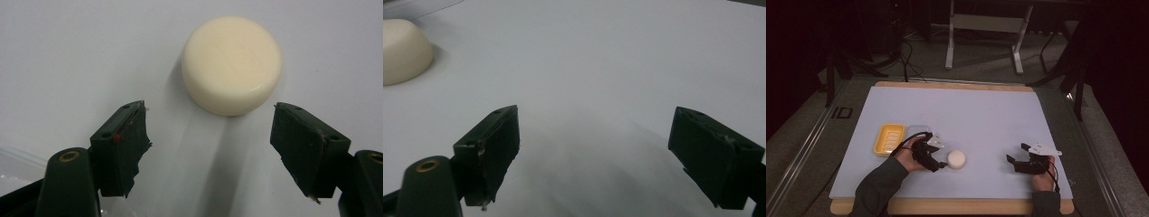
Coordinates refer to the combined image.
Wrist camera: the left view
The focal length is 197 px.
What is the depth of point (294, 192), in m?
0.128
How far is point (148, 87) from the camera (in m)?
0.155
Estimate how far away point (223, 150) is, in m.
0.138
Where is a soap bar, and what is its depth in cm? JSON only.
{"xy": [231, 63], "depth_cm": 11.9}
